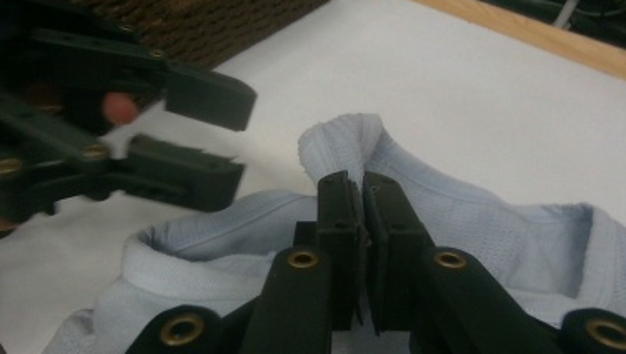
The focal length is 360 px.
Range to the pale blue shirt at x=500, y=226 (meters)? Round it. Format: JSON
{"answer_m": 0.20}
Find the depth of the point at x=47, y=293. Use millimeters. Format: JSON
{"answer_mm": 227}
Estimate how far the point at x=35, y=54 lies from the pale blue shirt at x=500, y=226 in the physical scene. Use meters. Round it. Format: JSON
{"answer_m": 0.23}
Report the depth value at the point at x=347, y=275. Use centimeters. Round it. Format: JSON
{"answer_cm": 8}
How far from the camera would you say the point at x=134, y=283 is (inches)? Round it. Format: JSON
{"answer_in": 5}
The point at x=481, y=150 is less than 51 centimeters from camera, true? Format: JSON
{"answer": true}
